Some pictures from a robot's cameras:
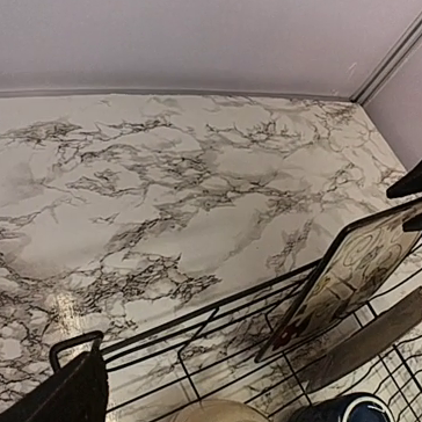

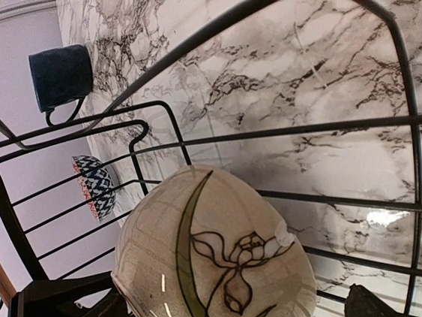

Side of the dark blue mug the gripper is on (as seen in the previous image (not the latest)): left
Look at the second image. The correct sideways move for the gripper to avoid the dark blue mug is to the right.
